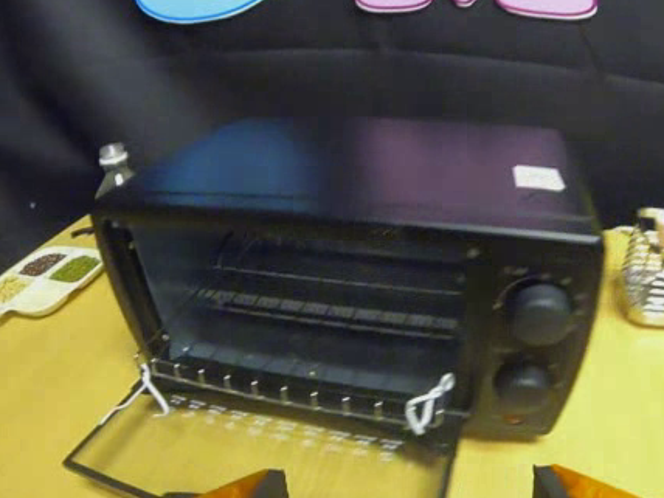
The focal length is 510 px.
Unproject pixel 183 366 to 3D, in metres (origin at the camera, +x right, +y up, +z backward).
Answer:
(-0.121, -0.105, -0.385)

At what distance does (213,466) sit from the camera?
0.335 metres

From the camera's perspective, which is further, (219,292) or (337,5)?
(337,5)

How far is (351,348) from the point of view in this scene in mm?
405

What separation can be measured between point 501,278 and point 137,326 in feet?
0.934

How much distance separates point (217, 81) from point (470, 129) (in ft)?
1.665

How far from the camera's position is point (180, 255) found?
42.0 cm

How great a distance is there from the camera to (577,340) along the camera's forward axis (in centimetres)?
26.6

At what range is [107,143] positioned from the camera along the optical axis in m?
0.847

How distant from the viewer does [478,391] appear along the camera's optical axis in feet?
1.011

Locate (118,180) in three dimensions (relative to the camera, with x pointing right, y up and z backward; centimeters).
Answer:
(-21.7, 8.0, -47.9)

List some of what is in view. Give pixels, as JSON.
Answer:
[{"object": "toaster oven", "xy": [352, 275]}]

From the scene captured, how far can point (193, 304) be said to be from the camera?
1.451 ft

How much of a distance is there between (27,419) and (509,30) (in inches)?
31.32

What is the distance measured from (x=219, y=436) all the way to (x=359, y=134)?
298mm

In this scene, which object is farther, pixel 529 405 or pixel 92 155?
pixel 92 155

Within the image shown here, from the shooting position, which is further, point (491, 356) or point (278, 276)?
point (278, 276)

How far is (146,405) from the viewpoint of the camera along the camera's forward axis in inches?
15.71
